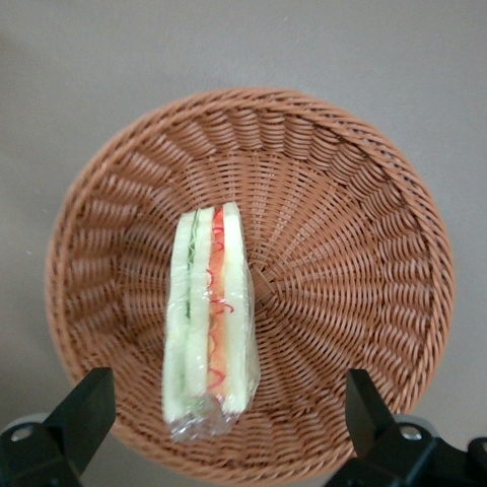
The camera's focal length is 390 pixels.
Sideways adjustment for the sandwich?
Left by 0.020 m.
to reach the basket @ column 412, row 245 do the jaws go right? Reply YES or NO.
YES.
What advance is still needed to bring the fingertips level with the basket?
0.131 m.
how far till the fingertips are even with the sandwich
0.076 m.
Which one, up or down in the camera frame, makes the tool point straight at the basket?
Up.
